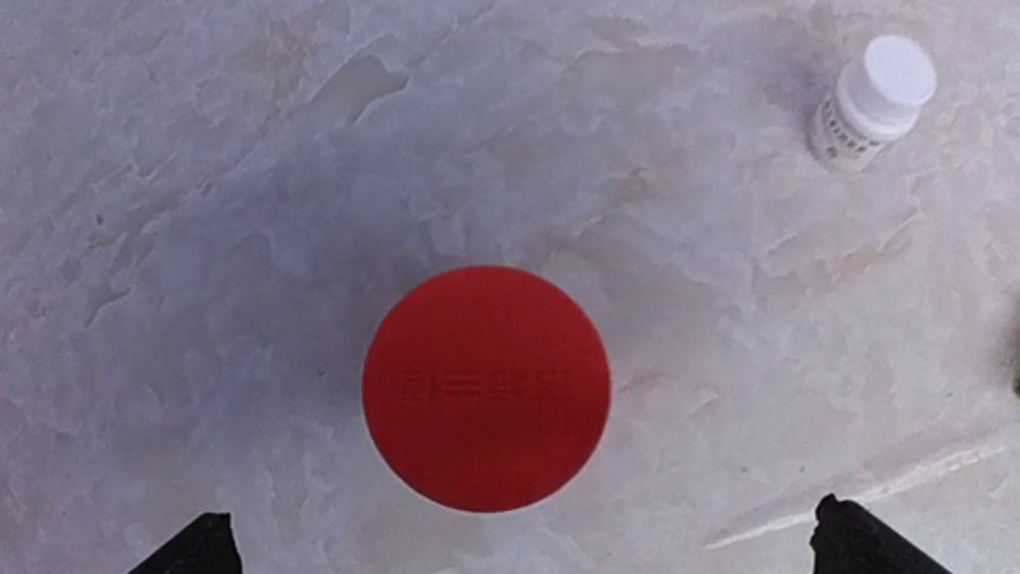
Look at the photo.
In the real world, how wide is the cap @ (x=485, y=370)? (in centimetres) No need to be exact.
5 cm
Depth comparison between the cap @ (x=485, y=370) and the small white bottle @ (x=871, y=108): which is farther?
the small white bottle
